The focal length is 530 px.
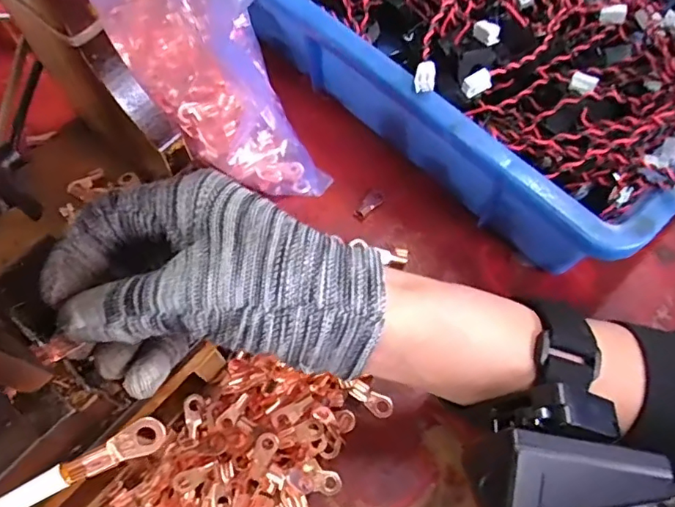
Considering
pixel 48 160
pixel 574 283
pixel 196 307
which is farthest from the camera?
pixel 48 160

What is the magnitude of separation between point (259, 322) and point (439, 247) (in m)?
0.190

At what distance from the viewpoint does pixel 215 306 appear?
0.173m

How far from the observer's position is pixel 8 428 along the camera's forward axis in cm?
18.9

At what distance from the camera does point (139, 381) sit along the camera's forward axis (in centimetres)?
19.0

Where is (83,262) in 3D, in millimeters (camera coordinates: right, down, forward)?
(-97, 3, 195)

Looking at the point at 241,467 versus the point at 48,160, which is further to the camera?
the point at 48,160

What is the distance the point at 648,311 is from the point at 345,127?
0.224 meters

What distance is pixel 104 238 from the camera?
20.0 centimetres

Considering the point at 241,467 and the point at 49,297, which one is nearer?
the point at 49,297

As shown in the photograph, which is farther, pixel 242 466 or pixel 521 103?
pixel 521 103

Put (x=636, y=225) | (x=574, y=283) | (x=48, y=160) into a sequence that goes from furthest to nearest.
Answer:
(x=48, y=160) → (x=574, y=283) → (x=636, y=225)

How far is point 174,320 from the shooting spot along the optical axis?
176 millimetres

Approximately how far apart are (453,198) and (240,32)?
17.1 centimetres

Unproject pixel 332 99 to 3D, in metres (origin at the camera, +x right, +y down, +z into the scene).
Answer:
(-0.005, -0.109, 0.382)

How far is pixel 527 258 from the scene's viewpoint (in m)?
0.324

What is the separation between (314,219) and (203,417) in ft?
0.466

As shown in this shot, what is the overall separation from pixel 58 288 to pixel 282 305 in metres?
0.086

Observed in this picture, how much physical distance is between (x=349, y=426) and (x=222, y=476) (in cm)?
7.2

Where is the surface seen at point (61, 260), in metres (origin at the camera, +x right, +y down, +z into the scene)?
(-0.103, 0.003, 0.191)

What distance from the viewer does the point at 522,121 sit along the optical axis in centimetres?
33.2

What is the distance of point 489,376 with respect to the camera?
0.694 ft

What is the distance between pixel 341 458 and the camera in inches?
10.99
